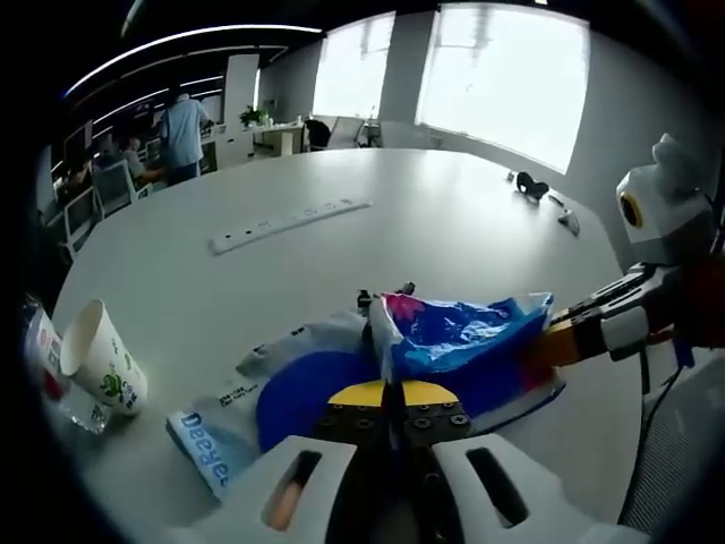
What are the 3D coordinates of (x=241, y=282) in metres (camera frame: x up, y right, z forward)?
(-0.004, -0.161, 0.236)

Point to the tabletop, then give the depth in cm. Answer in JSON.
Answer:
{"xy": [453, 215], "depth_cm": 46.3}

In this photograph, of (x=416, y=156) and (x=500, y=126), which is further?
(x=500, y=126)

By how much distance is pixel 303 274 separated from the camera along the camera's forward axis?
26.2cm

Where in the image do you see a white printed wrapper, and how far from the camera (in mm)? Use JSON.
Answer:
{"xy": [215, 436], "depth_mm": 103}

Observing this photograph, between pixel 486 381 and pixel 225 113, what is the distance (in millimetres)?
5572

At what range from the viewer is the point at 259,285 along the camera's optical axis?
239 mm

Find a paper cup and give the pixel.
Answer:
[102,363]

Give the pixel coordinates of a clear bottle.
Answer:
(40, 351)

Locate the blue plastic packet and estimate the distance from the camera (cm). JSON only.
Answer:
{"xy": [465, 340], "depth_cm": 14.2}

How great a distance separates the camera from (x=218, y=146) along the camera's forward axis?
76.51 inches

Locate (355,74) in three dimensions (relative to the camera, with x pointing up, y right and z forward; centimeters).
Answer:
(304.5, -43.6, 257.2)

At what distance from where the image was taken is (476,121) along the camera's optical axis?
1.910m

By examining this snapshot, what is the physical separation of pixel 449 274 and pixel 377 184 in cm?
36.6

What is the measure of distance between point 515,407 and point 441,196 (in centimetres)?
51.9

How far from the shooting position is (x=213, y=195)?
0.437 m

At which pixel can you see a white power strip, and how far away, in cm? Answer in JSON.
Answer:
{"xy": [289, 221], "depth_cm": 35.7}

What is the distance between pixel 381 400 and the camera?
89 mm

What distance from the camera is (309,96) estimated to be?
337.1cm

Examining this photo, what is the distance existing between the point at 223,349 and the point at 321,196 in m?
0.368

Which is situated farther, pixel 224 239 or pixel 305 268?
pixel 224 239

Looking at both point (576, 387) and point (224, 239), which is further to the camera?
point (224, 239)

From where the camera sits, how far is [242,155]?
7.517 ft
